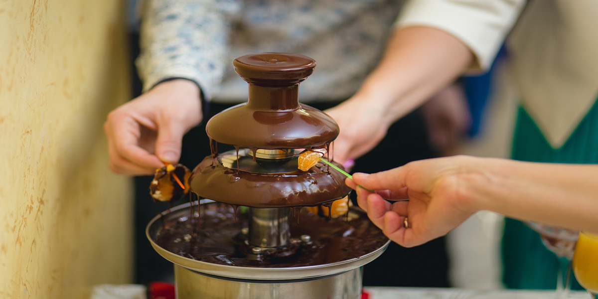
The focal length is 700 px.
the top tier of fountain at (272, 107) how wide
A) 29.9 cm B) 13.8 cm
B
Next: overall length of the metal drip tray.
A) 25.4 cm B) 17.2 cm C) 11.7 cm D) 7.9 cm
A
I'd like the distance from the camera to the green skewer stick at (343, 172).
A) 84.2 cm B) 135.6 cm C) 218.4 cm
A
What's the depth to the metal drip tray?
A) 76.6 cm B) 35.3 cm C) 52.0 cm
A
